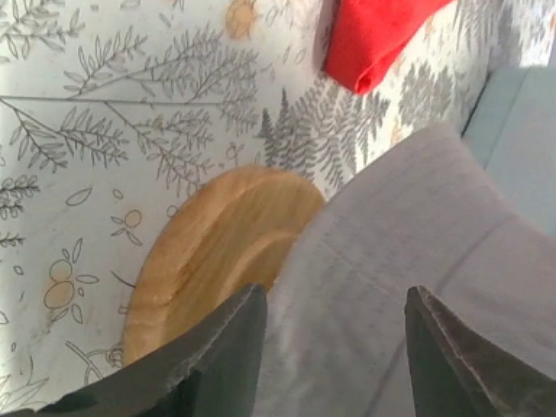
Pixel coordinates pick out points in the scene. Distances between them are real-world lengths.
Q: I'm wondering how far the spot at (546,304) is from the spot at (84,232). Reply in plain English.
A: From the spot at (84,232) to the spot at (546,304) it is 17.4 cm.
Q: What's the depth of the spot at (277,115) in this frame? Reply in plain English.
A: From where the picture was taken, the spot at (277,115) is about 31.4 cm away.
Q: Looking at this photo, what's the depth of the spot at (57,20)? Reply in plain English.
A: Relative to the camera, the spot at (57,20) sits at a depth of 20.2 cm.
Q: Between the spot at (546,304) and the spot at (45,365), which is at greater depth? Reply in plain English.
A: Comparing the spot at (45,365) and the spot at (546,304), the more distant object is the spot at (45,365).
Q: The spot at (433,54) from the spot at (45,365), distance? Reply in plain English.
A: The distance from the spot at (433,54) to the spot at (45,365) is 38.3 cm.
